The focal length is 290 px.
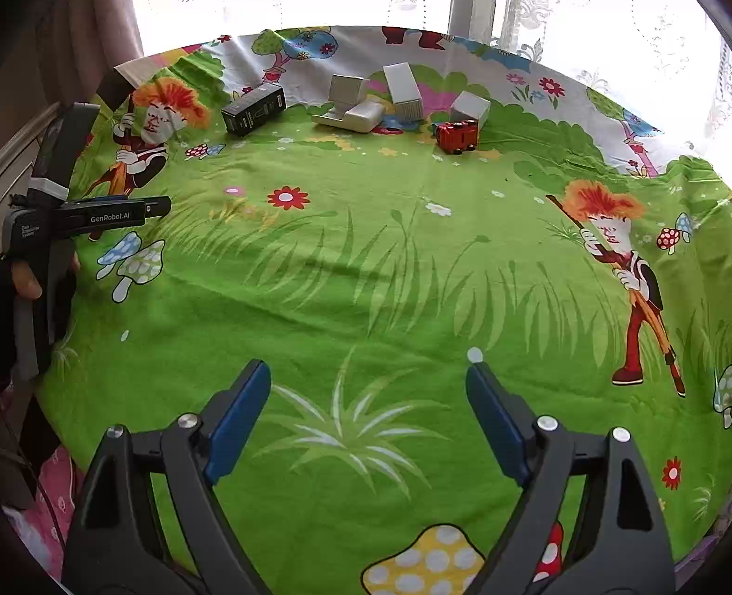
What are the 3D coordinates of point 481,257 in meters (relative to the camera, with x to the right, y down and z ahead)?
(0.083, -0.028, 0.194)

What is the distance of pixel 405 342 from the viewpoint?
157mm

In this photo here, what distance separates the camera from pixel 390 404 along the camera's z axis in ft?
0.453

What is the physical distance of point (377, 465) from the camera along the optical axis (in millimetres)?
121

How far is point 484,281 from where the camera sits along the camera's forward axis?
18.2 centimetres

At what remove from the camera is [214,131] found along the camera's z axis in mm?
317

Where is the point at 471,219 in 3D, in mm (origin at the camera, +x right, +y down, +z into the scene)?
(87, -63, 218)

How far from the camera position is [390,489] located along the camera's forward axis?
11.4cm

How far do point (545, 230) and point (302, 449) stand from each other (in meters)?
0.252

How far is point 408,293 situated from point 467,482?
11.5 centimetres

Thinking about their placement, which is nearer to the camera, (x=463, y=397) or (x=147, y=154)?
(x=463, y=397)

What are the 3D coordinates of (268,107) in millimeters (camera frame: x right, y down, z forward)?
(-133, -255, 311)

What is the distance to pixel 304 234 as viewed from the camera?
0.667 feet

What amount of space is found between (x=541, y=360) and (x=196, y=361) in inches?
8.14

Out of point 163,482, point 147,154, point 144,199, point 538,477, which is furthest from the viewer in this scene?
point 147,154

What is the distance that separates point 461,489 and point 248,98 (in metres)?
0.449

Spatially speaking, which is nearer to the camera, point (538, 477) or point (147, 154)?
point (538, 477)

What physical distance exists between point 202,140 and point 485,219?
0.370m

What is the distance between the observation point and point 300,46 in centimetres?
33.8

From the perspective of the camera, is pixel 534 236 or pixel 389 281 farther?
pixel 534 236

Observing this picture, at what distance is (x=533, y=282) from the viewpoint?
18.3cm

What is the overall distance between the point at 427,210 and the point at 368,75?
29.5 centimetres

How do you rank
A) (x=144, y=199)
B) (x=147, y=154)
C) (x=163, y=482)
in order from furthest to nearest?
(x=147, y=154)
(x=144, y=199)
(x=163, y=482)
